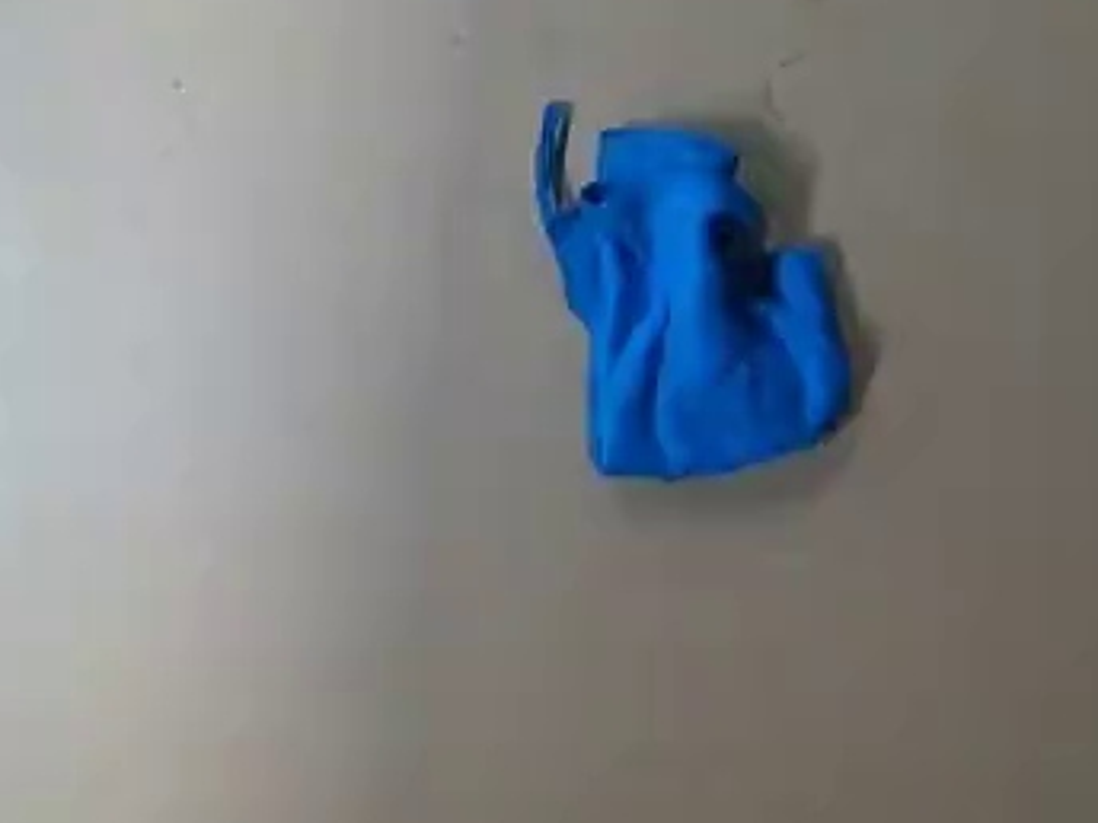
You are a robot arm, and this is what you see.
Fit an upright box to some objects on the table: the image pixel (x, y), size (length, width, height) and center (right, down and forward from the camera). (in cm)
- blue cloth: [716, 352]; [15.3, 10.6, 4.2]; [5.7, -5.2, 49.5] cm

